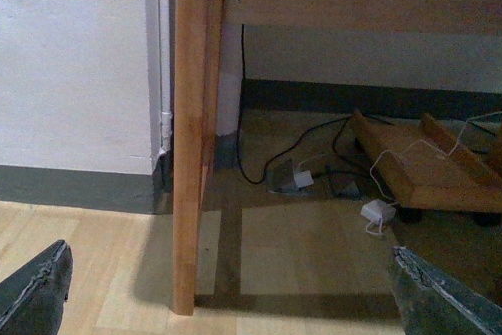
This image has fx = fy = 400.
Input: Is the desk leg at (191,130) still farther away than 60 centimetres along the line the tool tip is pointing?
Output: no
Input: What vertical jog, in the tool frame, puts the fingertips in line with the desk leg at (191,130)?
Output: down by 13.3 centimetres
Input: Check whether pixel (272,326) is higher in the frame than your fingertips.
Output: no
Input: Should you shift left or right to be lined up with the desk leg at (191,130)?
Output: left
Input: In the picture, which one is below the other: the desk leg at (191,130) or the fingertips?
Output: the fingertips
